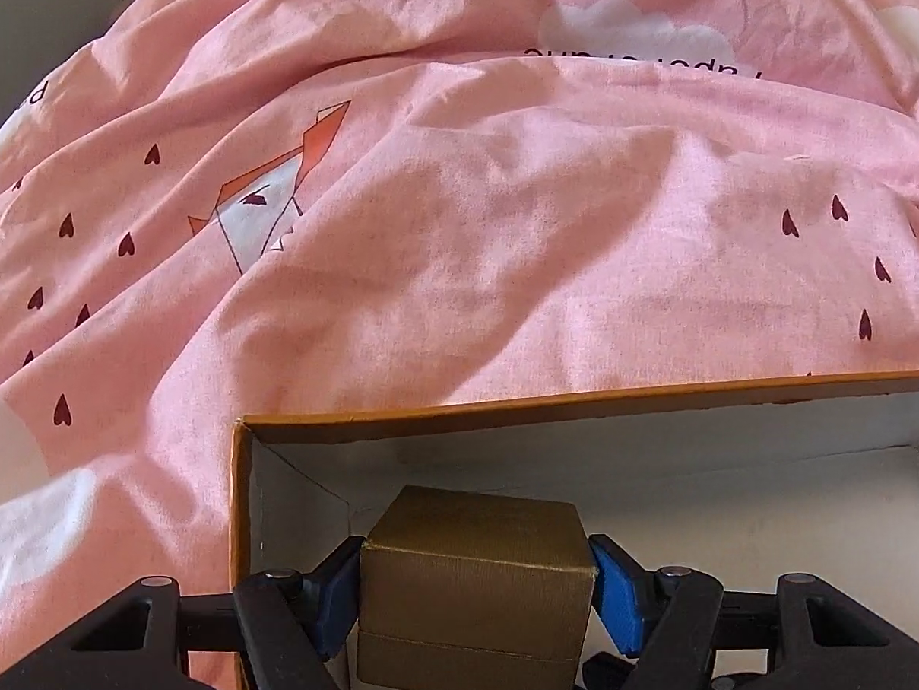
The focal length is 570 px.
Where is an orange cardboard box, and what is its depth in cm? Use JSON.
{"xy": [633, 395], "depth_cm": 13.0}
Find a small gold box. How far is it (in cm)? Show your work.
Position in the image: (473, 589)
Endpoints: (360, 585), (590, 609)
Size in pixels = sqrt((590 - 360)^2 + (609 - 585)^2) = 231 px
Real size ≈ 5.2 cm
Distance = focal length * real size / size in pixels = 570 * 5.2 / 231 = 12.8 cm
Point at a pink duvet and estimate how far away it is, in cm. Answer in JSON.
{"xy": [481, 171], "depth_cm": 24.5}
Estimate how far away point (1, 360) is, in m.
0.22
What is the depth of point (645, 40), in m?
0.32
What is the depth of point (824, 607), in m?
0.08
